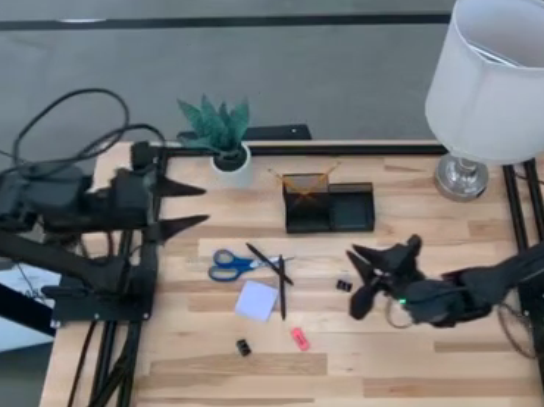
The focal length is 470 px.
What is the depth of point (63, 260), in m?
0.861
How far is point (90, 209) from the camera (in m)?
0.621
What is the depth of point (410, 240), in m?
0.833
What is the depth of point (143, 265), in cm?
61.7
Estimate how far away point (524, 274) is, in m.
0.702
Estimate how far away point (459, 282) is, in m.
0.758
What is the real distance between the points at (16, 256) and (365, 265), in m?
0.607
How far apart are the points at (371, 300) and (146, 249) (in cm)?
36.1
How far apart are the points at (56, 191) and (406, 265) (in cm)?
50.4
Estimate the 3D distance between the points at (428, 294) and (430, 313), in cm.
2.8
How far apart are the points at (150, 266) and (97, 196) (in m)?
0.120
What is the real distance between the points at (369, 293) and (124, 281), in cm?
49.1
